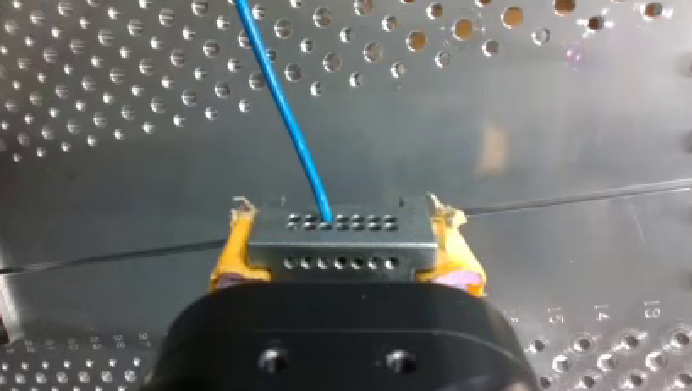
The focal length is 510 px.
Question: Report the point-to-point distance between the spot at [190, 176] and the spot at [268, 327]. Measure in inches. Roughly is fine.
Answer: Just about 9 inches.

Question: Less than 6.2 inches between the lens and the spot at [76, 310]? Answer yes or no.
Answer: No

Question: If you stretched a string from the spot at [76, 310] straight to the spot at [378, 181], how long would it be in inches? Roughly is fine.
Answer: 9 inches

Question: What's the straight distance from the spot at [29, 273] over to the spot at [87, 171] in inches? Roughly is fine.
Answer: 4 inches

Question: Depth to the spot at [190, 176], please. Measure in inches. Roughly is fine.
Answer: The depth is 12 inches.

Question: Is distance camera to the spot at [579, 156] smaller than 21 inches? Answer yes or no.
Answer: Yes

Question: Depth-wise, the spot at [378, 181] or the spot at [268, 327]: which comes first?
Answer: The spot at [268, 327].

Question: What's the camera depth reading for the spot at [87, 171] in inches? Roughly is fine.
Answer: 13 inches or so.

